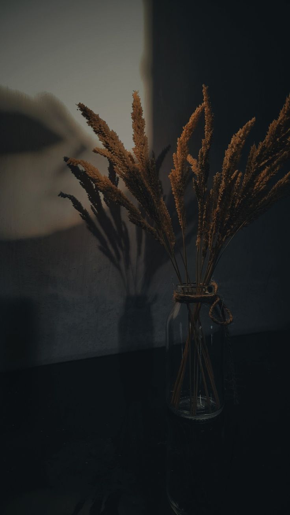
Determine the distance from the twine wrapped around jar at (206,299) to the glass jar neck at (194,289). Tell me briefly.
I get 3.6 centimetres.
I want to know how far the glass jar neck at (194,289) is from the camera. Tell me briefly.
Roughly 83.7 centimetres from the viewpoint.
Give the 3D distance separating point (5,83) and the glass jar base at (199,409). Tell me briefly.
About 62.7 centimetres, straight-line.
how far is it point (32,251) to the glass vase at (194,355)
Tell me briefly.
36.5 centimetres
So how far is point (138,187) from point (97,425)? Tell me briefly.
They're about 34.5 centimetres apart.
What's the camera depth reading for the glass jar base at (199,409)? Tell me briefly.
It's about 82.0 centimetres away.
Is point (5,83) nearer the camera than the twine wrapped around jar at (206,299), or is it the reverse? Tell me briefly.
That's the twine wrapped around jar at (206,299).
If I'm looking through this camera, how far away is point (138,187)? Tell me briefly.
It's about 80.3 centimetres away.
